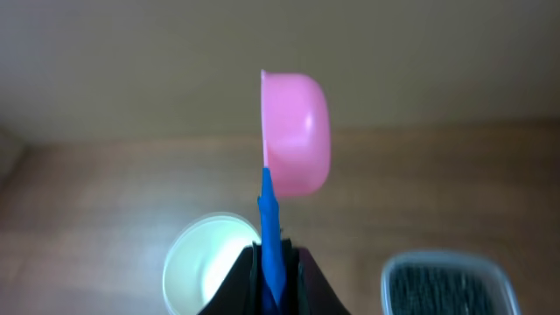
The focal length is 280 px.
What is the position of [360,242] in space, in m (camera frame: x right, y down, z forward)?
(0.149, 0.154, 0.509)

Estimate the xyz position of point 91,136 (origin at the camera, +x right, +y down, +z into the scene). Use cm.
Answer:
(-53.4, -6.0, 81.0)

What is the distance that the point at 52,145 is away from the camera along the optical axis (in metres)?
0.861

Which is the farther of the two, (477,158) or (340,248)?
(477,158)

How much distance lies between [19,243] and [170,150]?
16.27 inches

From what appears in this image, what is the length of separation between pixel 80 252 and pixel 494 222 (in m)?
0.831

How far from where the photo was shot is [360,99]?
1.864 feet

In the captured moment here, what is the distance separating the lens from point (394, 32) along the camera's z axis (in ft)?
1.435

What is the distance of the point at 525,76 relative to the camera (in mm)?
476

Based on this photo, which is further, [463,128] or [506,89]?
[463,128]

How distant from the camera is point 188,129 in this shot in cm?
72.8

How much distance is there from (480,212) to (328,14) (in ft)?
1.391

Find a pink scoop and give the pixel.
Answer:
[297, 131]

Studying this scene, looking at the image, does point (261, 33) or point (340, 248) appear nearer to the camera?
point (261, 33)

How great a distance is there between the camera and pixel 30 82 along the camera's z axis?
0.638 meters

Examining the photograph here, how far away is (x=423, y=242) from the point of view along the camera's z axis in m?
0.485

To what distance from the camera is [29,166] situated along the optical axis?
0.830 meters

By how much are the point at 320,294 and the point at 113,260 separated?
0.670 metres
